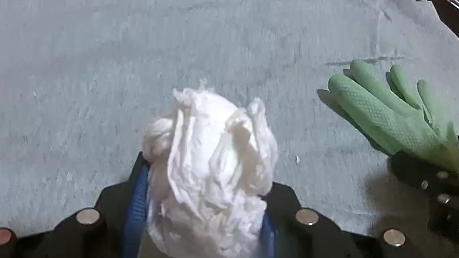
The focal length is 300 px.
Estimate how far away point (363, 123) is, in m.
0.18
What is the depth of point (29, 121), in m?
0.18
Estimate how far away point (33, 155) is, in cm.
16.1
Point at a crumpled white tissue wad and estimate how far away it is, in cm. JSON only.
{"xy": [210, 184], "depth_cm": 8.6}
